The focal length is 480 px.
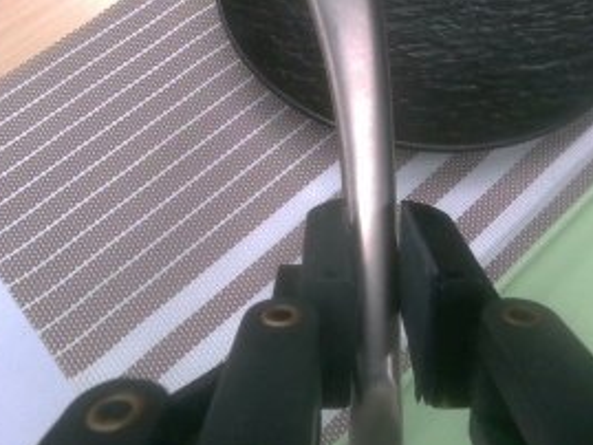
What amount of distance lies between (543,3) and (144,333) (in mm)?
241

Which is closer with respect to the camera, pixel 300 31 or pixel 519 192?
pixel 519 192

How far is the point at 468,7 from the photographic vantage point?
23.0cm

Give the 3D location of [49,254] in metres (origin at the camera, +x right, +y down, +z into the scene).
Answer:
(-0.106, 0.014, 0.213)

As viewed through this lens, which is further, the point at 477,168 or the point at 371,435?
the point at 477,168

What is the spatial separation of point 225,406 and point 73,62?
0.241 m

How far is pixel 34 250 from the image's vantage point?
215 mm

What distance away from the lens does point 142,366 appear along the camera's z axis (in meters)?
0.194

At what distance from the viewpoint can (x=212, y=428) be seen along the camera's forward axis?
53 millimetres

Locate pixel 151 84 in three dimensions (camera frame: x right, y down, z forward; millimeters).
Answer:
(-71, -68, 240)

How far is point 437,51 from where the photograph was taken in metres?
0.221

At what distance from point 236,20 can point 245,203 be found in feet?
0.280

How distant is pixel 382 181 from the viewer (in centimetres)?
9.3

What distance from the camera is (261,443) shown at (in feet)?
0.167

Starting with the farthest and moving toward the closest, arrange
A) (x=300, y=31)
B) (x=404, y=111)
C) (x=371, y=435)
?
(x=300, y=31) → (x=404, y=111) → (x=371, y=435)

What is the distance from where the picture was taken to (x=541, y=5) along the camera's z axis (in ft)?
0.739

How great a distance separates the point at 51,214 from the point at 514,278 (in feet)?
0.659
